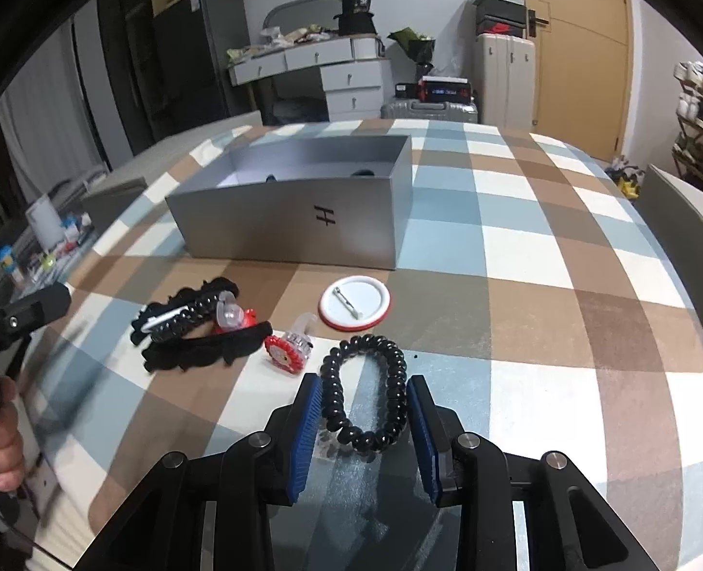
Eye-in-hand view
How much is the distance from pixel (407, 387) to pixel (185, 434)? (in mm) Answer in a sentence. The Euclidean distance from pixel (407, 387) to pixel (185, 434) measures 116 mm.
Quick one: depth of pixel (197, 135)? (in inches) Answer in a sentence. Pixel (197, 135) has a depth from the camera of 22.0 in.
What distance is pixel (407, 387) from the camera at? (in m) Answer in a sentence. The distance between the lens and pixel (407, 387) is 0.109 m.
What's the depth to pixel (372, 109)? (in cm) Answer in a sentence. Pixel (372, 109) sits 149.0 cm from the camera.
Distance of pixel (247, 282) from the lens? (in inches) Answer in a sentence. The estimated depth of pixel (247, 282) from the camera is 8.0 in.
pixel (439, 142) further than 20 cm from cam yes
